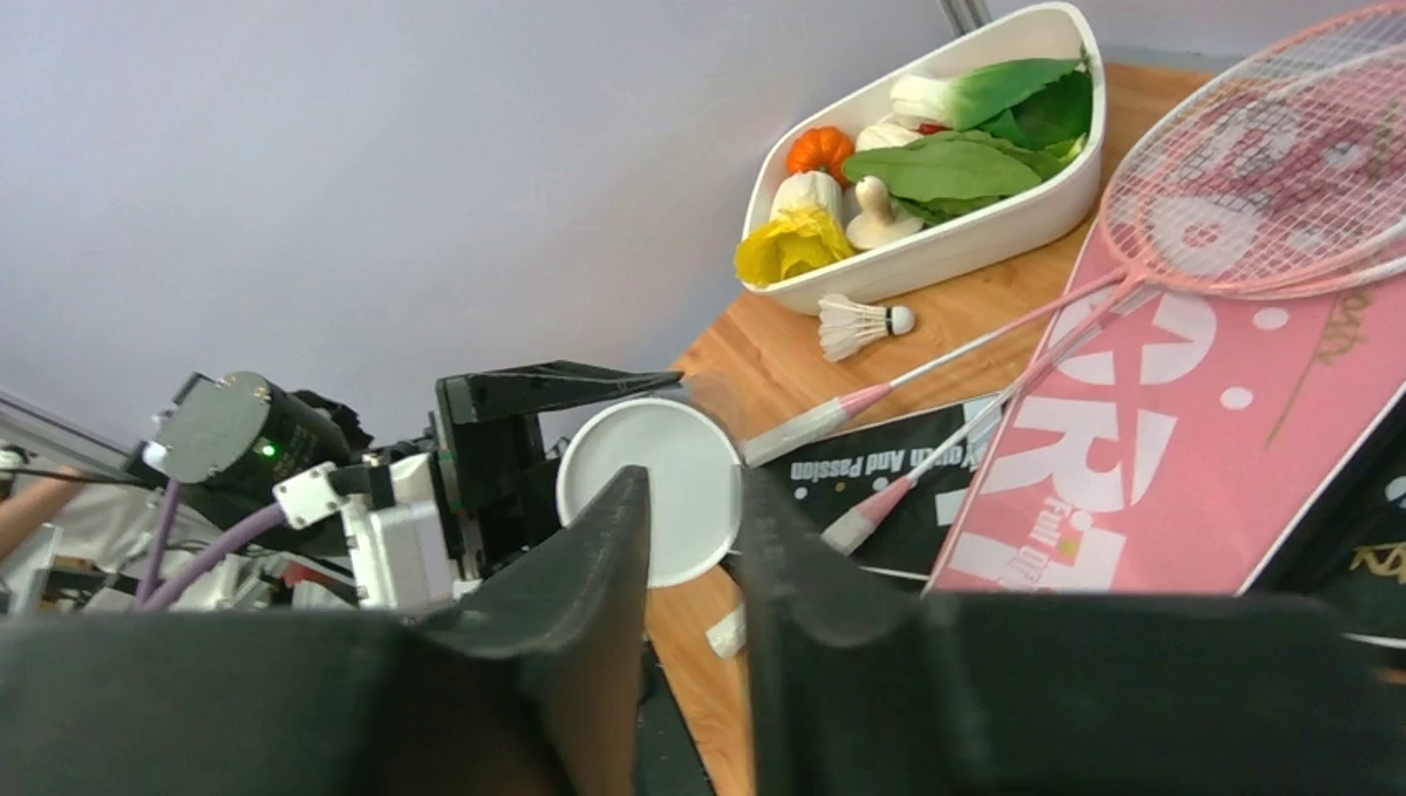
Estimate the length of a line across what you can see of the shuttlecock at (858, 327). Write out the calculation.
Actual size ≈ 8.4 cm
Endpoints: (819, 327), (912, 327)
Size in pixels = 912 − 819 = 93 px
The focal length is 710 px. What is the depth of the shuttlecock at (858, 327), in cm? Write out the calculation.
Depth = focal length × actual size ÷ size in pixels = 710 × 8.4 ÷ 93 = 64.1 cm
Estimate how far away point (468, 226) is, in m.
0.776
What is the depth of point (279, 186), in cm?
69.3
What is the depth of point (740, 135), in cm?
83.6
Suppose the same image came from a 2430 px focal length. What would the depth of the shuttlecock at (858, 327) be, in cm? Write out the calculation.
Depth = focal length × actual size ÷ size in pixels = 2430 × 8.4 ÷ 93 = 219.5 cm
